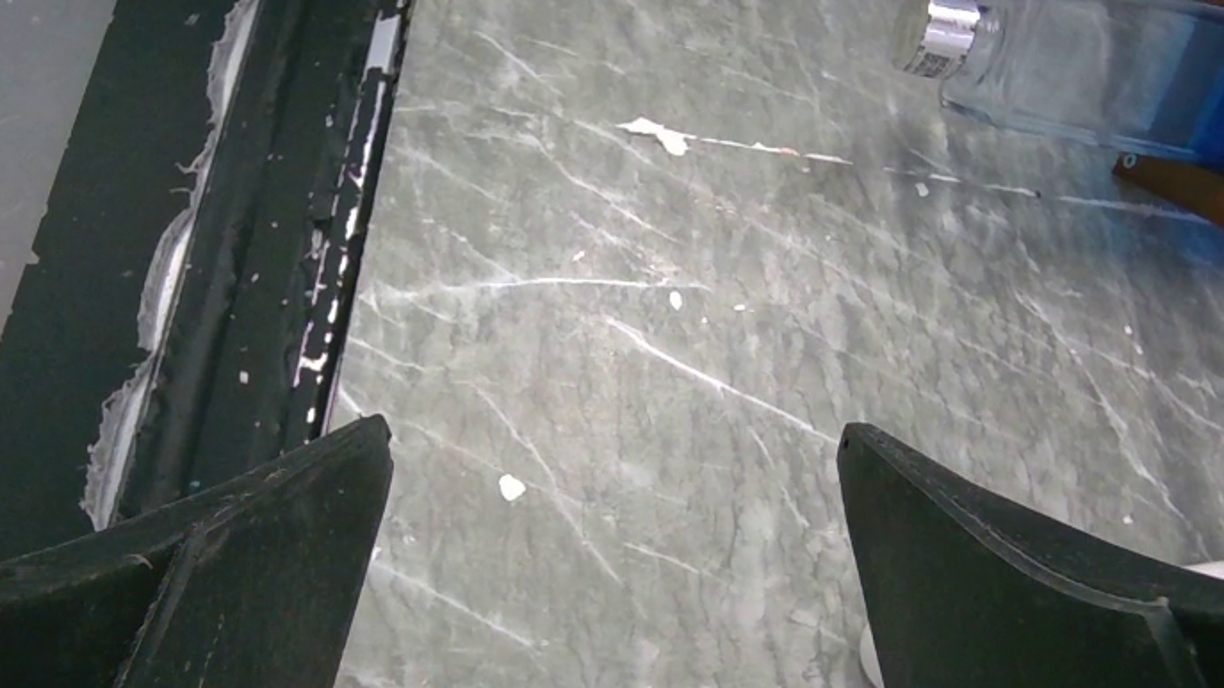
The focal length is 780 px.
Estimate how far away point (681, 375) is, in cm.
32.9
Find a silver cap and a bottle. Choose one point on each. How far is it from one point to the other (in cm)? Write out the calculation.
Silver cap: at (938, 20), depth ~ 30.7 cm
Bottle: at (1110, 65), depth ~ 31.4 cm
Difference across the image ~ 7.6 cm
Depth difference = 31.4 - 30.7 = 0.7 cm
Straight-line distance = sqrt(difference across the image**2 + depth difference**2) = sqrt(7.6**2 + 0.7**2) = 7.6 cm
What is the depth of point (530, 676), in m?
0.28
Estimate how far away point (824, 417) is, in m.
0.33
